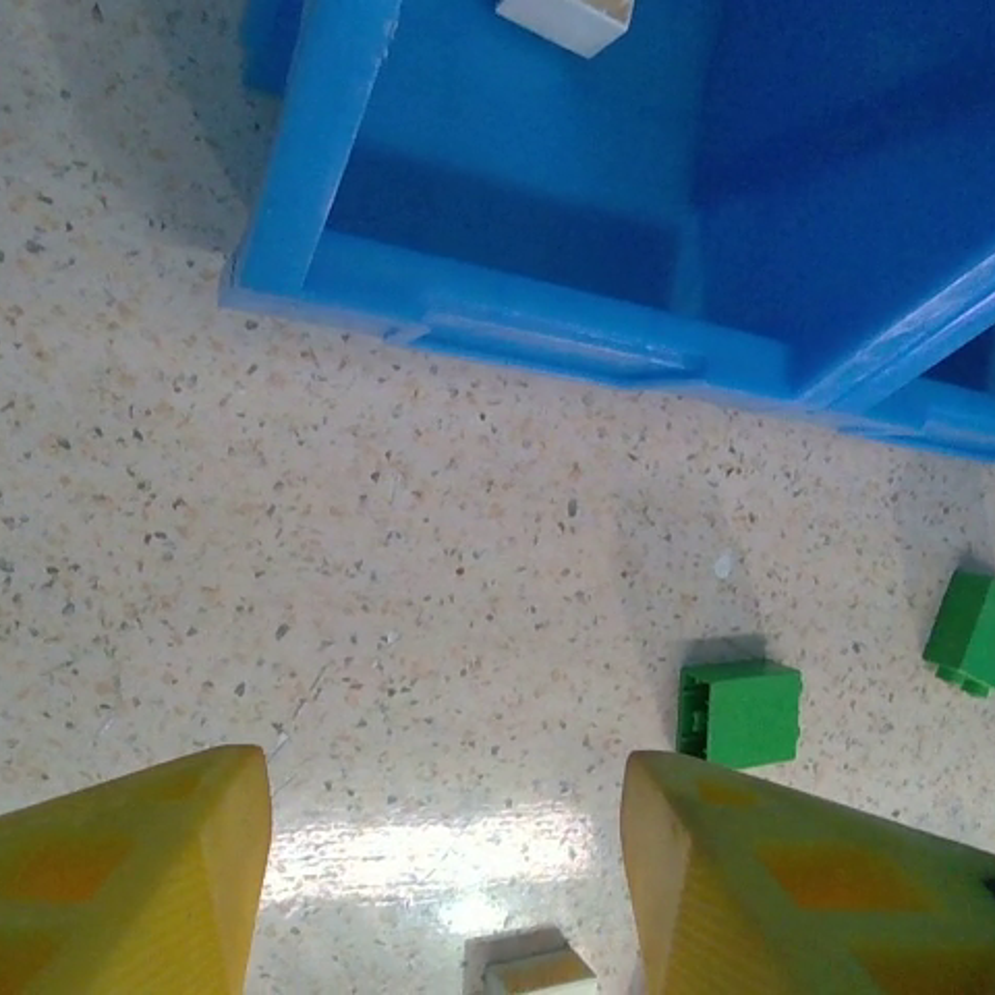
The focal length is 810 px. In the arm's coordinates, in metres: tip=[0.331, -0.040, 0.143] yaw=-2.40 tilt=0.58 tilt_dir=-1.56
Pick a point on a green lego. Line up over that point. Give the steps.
Green lego: pixel (983, 622)
Going straight down, the gripper lands at: (247, 599)
Error right in the image: about 0.271 m
Error up in the image: about -0.024 m
Image right, in the arm's axes = (cos(yaw), sin(yaw)) = (cos(-2.40), sin(-2.40)) = (-0.737, -0.675)
Image up, in the arm's axes = (-sin(yaw), cos(yaw)) = (0.675, -0.737)
Move = error right * image right + error up * image up = 0.271 * (-0.737, -0.675) + (-0.024) * (0.675, -0.737) = (-0.216, -0.165) m
Target = tip + move = (0.331, -0.040) + (-0.216, -0.165) = (0.115, -0.205) m
Distance to move = sqrt((-0.216)^2 + (-0.165)^2) = 0.272 m
Lined up already (within 0.02 m)? 0.272 >= 0.02, so no
